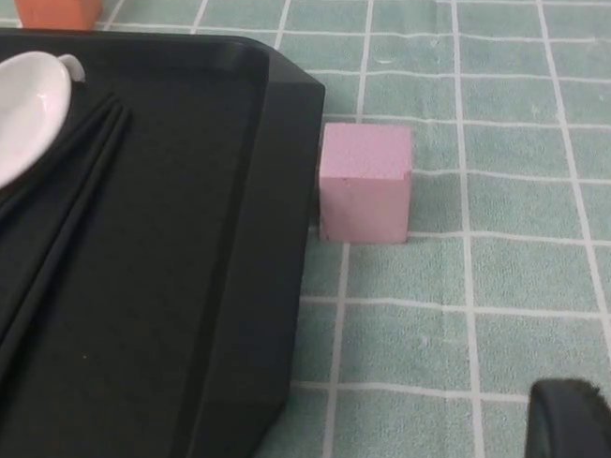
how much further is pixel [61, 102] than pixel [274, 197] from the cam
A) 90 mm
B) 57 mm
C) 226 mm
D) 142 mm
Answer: B
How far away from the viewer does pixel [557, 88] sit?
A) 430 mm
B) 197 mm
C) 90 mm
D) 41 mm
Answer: A
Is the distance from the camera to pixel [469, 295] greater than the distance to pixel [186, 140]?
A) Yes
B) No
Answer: B
